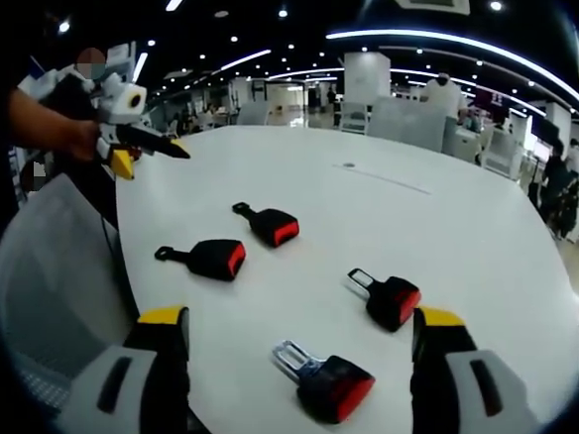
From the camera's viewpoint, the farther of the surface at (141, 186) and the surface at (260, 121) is the surface at (260, 121).
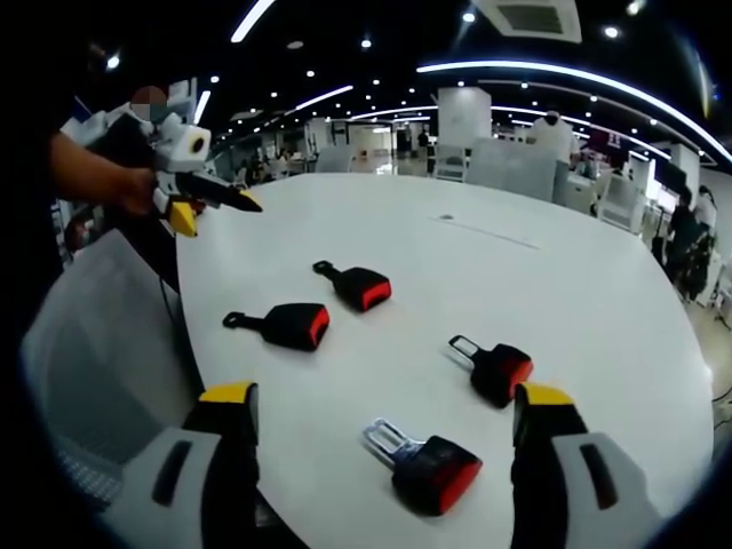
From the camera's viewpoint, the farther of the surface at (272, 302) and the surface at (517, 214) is the surface at (517, 214).
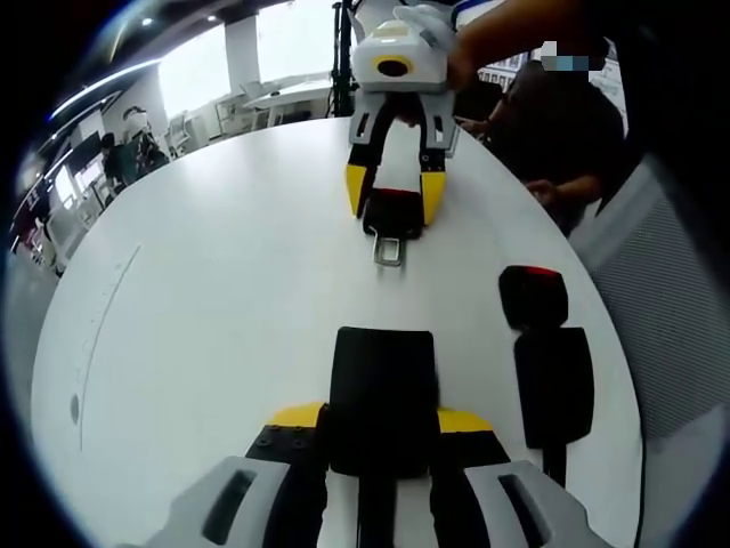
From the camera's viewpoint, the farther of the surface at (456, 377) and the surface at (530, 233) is the surface at (530, 233).
